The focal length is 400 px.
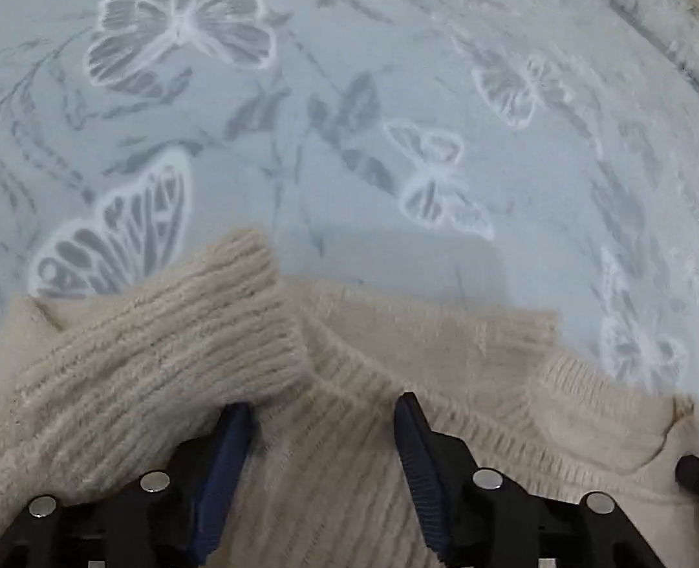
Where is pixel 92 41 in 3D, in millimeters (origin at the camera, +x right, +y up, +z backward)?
(-145, 144, -163)

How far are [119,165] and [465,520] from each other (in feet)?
0.551

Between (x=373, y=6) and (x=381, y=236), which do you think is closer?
(x=381, y=236)

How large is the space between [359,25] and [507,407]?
0.244 meters

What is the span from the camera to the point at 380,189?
17.0 cm

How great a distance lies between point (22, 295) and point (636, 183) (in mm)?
408

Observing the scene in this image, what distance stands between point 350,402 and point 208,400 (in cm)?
4.4

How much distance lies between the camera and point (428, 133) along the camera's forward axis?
197mm

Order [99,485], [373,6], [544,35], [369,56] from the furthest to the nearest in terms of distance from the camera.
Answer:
[544,35] → [373,6] → [369,56] → [99,485]

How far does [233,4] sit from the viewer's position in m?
0.205

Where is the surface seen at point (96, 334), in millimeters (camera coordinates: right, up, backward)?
(-62, -12, -83)

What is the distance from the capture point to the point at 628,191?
0.256m

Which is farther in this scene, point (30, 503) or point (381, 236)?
point (381, 236)

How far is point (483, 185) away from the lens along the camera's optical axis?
0.194 meters

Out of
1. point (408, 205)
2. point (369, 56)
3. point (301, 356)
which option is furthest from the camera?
point (369, 56)

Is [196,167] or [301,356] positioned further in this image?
[196,167]

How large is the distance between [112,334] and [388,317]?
3.59 inches

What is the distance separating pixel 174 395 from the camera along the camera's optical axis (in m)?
0.093

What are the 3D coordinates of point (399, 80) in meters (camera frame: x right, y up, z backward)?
(0.031, 0.119, -0.211)

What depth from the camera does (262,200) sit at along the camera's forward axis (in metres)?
0.151

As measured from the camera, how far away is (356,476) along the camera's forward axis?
0.374 ft

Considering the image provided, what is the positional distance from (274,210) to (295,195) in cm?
1.2

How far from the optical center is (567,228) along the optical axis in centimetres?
20.5
